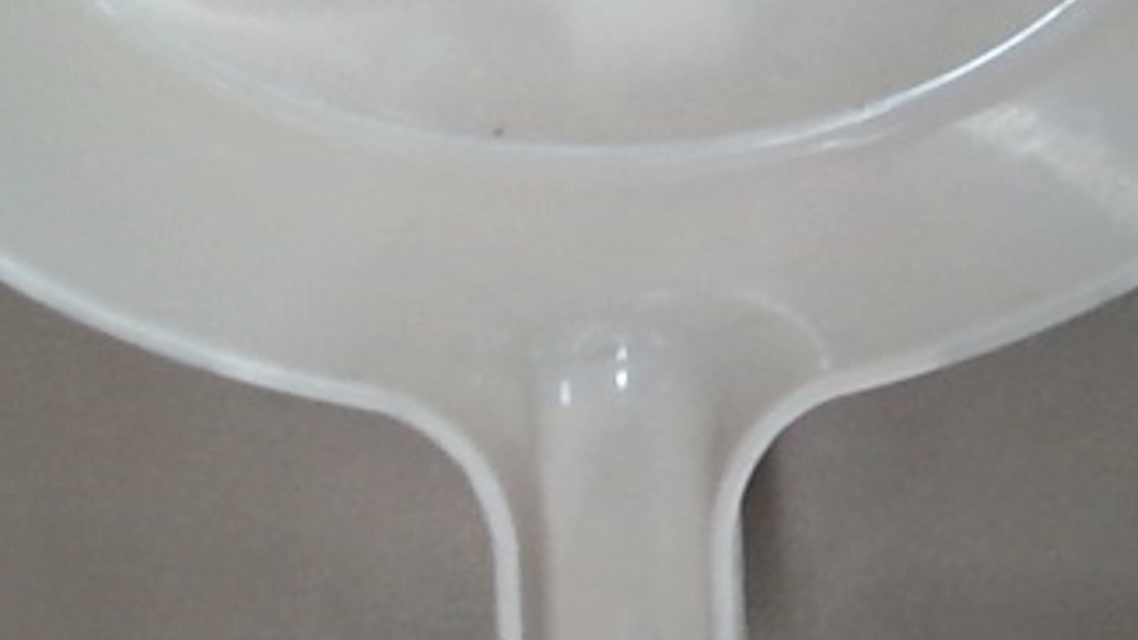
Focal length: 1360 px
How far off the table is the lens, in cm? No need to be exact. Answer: 20
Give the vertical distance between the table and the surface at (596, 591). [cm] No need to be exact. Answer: 6
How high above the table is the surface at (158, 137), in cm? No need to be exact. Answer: 2
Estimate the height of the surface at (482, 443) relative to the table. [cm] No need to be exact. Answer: 6
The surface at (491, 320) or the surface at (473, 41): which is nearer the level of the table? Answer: surface at (473, 41)
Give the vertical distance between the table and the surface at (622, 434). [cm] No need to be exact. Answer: 5
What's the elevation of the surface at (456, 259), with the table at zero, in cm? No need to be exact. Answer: 3
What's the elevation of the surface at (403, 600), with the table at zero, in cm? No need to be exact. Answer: 0
